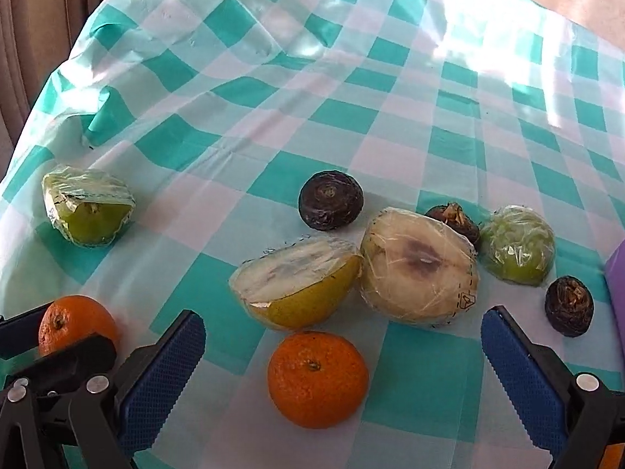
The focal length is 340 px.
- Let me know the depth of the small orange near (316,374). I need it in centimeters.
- I'd say 11.4 cm.
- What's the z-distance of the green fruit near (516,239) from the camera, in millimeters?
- About 182 mm from the camera.
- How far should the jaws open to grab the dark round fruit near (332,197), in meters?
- Around 0.039 m across.
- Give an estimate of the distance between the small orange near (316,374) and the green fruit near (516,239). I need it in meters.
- Estimated: 0.140 m.
